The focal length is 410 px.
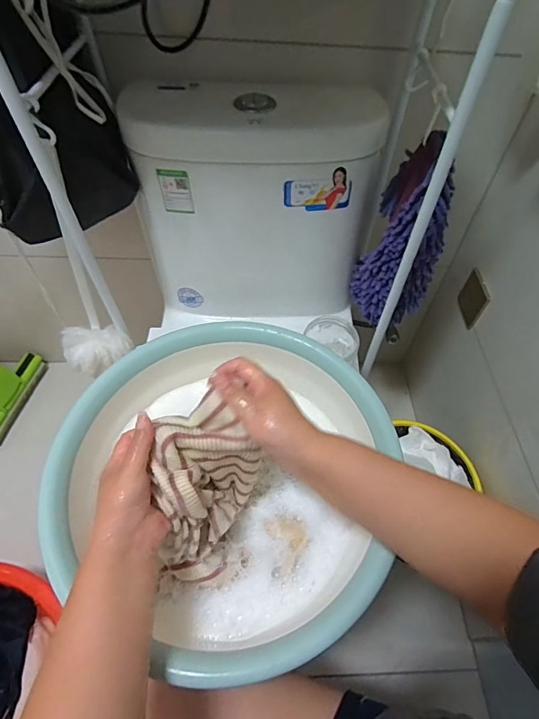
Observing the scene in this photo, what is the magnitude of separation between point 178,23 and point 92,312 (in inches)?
17.26

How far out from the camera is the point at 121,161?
588 millimetres

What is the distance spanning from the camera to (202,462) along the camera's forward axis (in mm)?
418

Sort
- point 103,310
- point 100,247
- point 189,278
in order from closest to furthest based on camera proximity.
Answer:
point 103,310, point 189,278, point 100,247

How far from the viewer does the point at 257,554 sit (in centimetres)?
46.3

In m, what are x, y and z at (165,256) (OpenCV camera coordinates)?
(-0.183, -0.181, 0.728)

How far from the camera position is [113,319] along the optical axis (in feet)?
2.279

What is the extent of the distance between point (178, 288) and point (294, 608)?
55.5 centimetres

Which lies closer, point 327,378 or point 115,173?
point 327,378

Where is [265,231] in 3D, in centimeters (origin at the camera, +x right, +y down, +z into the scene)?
(-0.7, -21.1, 67.6)

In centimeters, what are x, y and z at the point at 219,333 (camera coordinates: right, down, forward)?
(-6.6, -3.5, 54.2)

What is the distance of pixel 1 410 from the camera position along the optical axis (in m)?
1.090

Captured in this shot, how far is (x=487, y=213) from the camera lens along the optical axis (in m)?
0.774

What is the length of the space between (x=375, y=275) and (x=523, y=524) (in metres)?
0.440

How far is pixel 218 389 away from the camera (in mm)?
394

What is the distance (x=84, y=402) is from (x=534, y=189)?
740 millimetres

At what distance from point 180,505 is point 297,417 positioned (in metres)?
0.136

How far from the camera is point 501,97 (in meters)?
0.672

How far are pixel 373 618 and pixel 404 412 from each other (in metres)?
0.507

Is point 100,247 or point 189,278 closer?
point 189,278

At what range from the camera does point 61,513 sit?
1.380 feet

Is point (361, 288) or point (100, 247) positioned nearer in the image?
point (361, 288)

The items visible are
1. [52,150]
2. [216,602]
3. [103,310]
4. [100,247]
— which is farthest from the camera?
[100,247]
